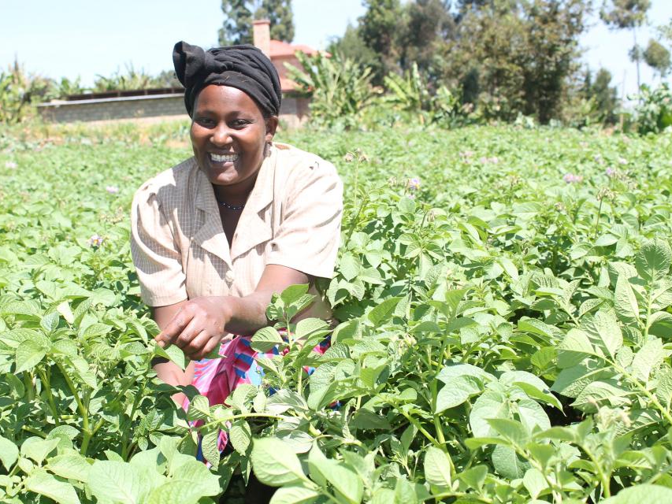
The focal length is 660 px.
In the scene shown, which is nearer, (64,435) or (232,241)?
(64,435)

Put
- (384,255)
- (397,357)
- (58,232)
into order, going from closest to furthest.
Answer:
1. (397,357)
2. (384,255)
3. (58,232)

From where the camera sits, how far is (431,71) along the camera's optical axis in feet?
112

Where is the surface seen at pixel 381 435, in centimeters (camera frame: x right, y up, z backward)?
(9, -35, -126)

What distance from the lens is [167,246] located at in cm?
206

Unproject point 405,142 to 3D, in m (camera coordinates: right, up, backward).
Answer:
(0.91, 1.44, -8.71)

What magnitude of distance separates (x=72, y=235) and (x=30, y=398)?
70.3 inches

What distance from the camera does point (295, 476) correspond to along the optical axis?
84 cm

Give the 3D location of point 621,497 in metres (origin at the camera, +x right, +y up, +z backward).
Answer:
(0.32, -0.27, -0.74)

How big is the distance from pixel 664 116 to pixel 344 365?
51.0ft

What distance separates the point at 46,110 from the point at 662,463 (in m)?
27.1

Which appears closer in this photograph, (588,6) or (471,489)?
(471,489)

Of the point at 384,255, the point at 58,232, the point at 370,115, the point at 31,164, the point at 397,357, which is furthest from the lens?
the point at 370,115

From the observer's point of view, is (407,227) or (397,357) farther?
(407,227)

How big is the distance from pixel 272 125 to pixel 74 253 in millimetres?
811

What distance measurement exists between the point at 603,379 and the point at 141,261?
1.41 m

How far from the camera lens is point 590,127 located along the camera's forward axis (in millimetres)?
14745

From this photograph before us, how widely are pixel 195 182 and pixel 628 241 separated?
4.64 ft

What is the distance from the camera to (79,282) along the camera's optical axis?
7.31ft

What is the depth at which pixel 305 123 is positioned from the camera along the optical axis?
19125 millimetres

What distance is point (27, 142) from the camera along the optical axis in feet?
50.8

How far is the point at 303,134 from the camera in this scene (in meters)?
14.4

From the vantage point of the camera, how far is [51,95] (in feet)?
81.5
